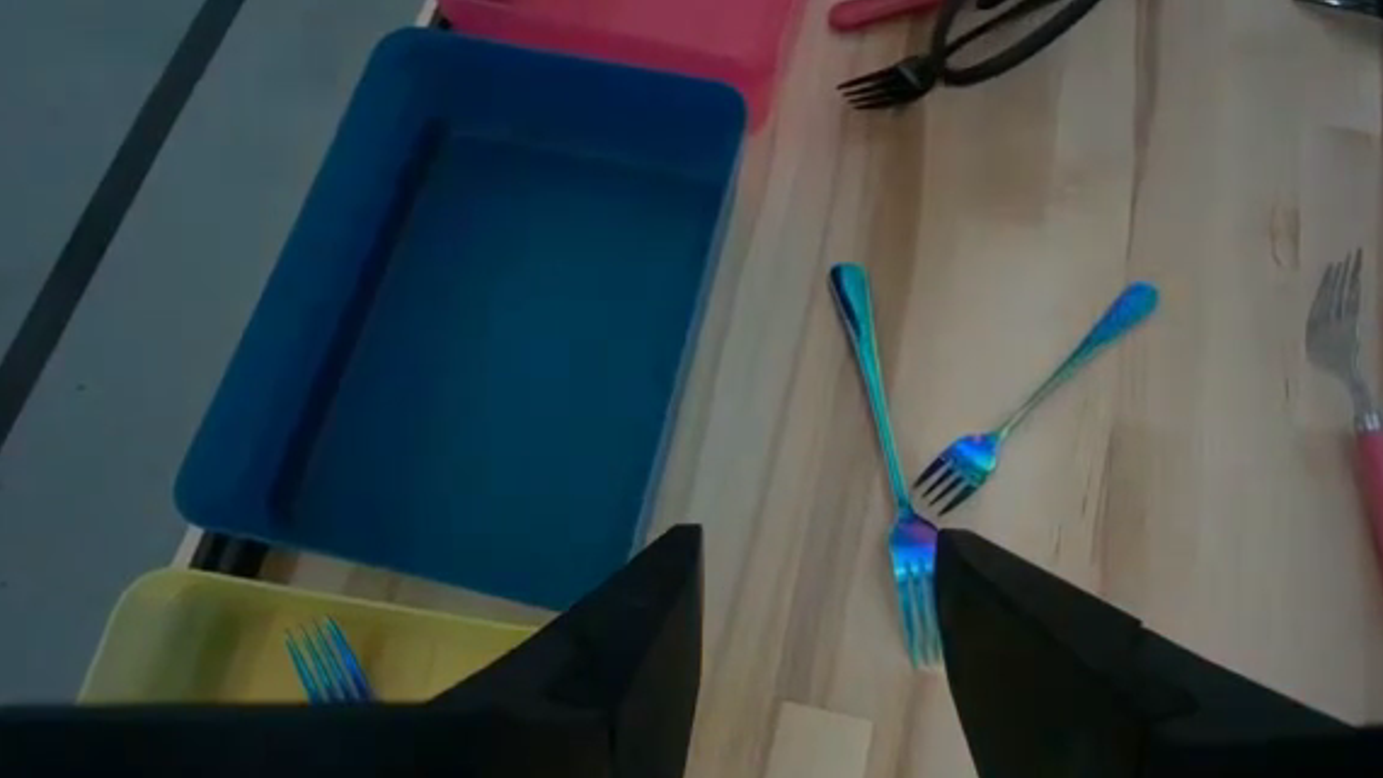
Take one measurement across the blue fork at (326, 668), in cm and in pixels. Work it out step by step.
Physical span ~ 2.5 cm
Endpoints: (298, 680), (354, 657)
Span in pixels = sqrt((354 - 298)**2 + (680 - 657)**2) = 61 px
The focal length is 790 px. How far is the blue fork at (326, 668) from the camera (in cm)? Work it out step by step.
Distance from the camera = focal length * physical span / span in pixels = 790 * 2.5 / 61 = 32.4 cm
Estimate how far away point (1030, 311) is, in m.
0.410
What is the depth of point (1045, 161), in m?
0.438
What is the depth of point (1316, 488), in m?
0.383
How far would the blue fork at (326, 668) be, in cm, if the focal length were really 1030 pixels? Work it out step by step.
Distance from the camera = focal length * physical span / span in pixels = 1030 * 2.5 / 61 = 42.2 cm
